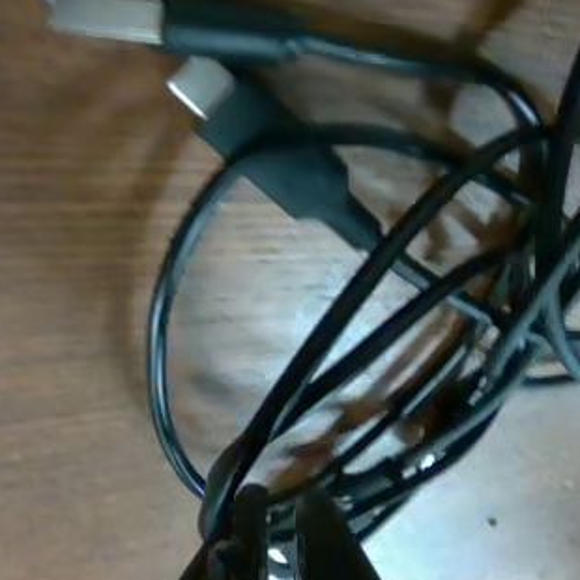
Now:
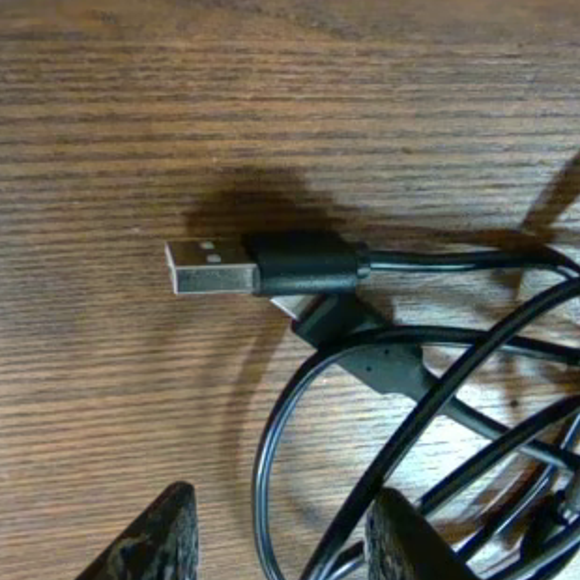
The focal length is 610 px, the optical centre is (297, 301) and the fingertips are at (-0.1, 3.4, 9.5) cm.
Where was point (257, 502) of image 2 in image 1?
[152, 366]
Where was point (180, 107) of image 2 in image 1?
out of view
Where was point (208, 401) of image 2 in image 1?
[99, 219]
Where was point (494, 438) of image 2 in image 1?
[422, 288]
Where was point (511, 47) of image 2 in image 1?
out of view
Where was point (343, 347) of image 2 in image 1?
[256, 151]
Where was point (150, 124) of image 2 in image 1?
out of view
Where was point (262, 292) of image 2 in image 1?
[167, 48]
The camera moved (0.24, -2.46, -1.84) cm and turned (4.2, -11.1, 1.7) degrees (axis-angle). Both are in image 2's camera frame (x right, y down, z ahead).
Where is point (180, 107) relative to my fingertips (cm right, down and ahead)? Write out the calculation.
In image 1: out of view, so can't triangulate
Depth ≈ 9.2 cm
Right of the camera = (x − centre x) × depth ÷ focal length = (180 − 297) × 9.2 ÷ 610 = -1.8 cm
Down from the camera = (y − centre y) × depth ÷ focal length = (107 − 301) × 9.2 ÷ 610 = -2.9 cm
From the fingertips = (right, down, depth) − fingertips = (-1.8, -2.9, 9.2) − (-0.1, 3.4, 9.5) = (-1.7, -6.3, -0.3) cm
Would the fingertips close on that exact spot? no
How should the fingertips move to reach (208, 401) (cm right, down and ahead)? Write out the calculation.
In image 1: (99, 219)
Lens distortion: small
With the camera's turn undone = (99, 219) rotated by (-4.2, 11.1, -1.7) degrees = (223, 271)
Parallax in y = 271 − 401 = -130 px
Pixels from centre = 271 − 301 = -30 px
Depth = (focal length × move down − pixels from centre × move ahead) ÷ parallax = (610 × (-2.46) − (-30) × (-1.84)) ÷ (-130) = (-1500.6 − 55.2) ÷ (-130) = -1555.8 ÷ (-130) = 12.0 cm
Right of the camera = (x − centre x) × depth ÷ focal length = (208 − 297) × 12.0 ÷ 610 = -1.8 cm
Down from the camera = (y − centre y) × depth ÷ focal length = (401 − 301) × 12.0 ÷ 610 = 2.0 cm
From the fingertips = (right, down, depth) − fingertips = (-1.8, 2.0, 12.0) − (-0.1, 3.4, 9.5) = (-1.7, -1.4, 2.5) cm
Would the fingertips close on that exact spot? no
